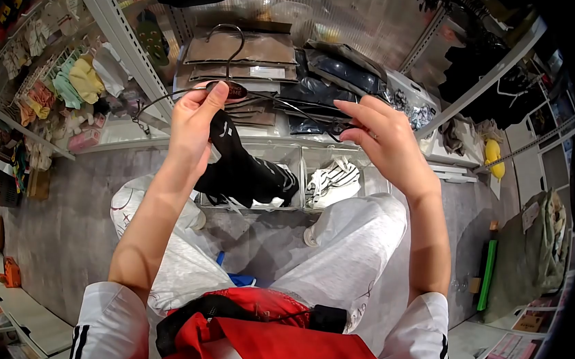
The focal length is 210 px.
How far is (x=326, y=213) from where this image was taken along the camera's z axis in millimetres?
586

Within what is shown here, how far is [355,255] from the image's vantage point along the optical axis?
1.261 ft

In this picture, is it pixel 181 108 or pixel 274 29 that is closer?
pixel 181 108

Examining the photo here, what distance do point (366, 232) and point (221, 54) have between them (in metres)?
0.569

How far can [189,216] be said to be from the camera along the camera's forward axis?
0.560 metres

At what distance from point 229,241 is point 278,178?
52.3 cm

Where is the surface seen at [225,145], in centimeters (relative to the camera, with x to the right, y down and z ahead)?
(-8.3, -4.7, 27.8)

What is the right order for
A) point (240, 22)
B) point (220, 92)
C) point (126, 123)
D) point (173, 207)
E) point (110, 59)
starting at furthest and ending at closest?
point (126, 123), point (240, 22), point (110, 59), point (173, 207), point (220, 92)

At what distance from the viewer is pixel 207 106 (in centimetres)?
19.6

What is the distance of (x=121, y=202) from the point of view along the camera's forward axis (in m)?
0.324

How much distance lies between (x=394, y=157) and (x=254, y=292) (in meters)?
0.361

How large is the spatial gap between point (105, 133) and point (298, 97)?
2.834 feet

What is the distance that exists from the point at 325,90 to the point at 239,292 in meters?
0.599

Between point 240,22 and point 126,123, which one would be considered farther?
point 126,123

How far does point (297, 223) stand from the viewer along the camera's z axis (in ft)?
2.749

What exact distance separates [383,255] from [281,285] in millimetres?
238

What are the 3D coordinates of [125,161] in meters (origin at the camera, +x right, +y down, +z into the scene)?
(-0.765, -0.093, 0.790)

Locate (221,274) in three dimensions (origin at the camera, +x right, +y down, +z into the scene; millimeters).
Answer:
(-156, 231, 455)

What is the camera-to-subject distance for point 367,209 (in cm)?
43.0

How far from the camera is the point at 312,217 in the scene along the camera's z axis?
2.744ft

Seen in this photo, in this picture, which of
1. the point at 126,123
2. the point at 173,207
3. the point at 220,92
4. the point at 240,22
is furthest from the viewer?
the point at 126,123

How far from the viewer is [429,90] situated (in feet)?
2.688

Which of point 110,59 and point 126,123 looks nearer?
point 110,59
